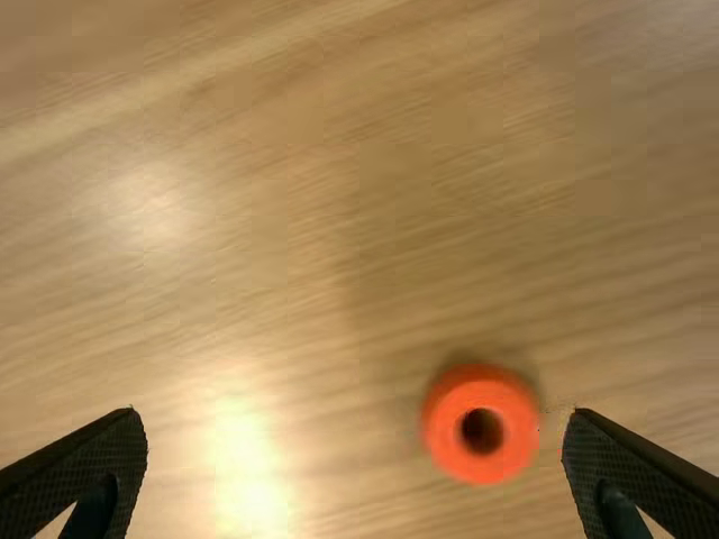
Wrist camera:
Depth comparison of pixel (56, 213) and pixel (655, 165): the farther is pixel (56, 213).
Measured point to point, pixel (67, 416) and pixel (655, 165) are 26.9 cm apart.
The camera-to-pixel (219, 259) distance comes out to 18.5 cm.
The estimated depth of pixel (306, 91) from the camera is 18.1 cm.
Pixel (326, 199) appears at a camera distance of 18.0 cm.
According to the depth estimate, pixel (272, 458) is 18.4 cm from the camera.
